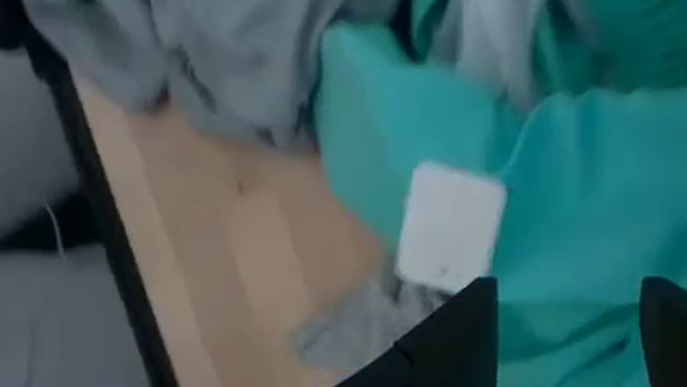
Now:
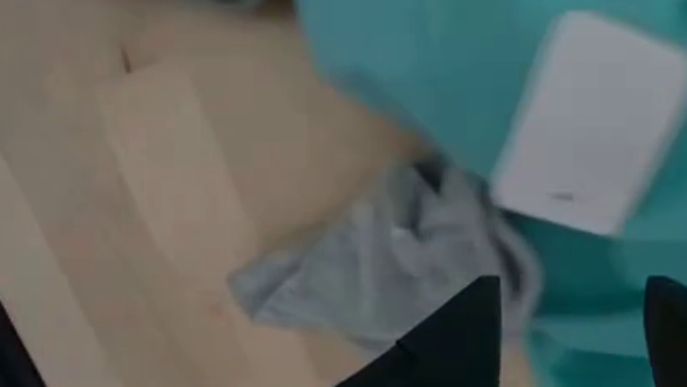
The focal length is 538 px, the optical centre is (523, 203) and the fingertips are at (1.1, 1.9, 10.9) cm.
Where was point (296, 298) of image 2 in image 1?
[328, 347]
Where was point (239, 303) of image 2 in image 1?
[296, 351]
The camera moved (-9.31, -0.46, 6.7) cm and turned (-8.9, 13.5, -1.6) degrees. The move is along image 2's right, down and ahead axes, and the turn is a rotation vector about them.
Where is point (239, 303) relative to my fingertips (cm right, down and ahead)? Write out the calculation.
Match in image 1: (296, 351)
Lens distortion: small
Without the rotation = (296, 351) rotated by (8.9, -13.5, 1.6) degrees = (134, 269)
Shift in x = 134 - 239 = -105 px
Pixels from centre = 134 - 523 = -389 px
Depth = (focal length · move right - pixels from centre · move ahead) / shift = (538 · (-9.31) - (-389) · 6.7) / (-105) = (-5008.78 - (-2606.3)) / (-105) = -2402.48 / (-105) = 22.9 cm
Right of the camera = (x - centre x) · depth / focal length = (239 - 523) · 22.9 / 538 = -12.1 cm
Down from the camera = (y - centre y) · depth / focal length = (303 - 203) · 22.9 / 538 = 4.3 cm
From the fingertips = (right, down, depth) - fingertips = (-12.1, 4.3, 22.9) - (1.1, 1.9, 10.9) = (-13.2, 2.4, 12.0) cm
Would closing now pinch that exact spot? no
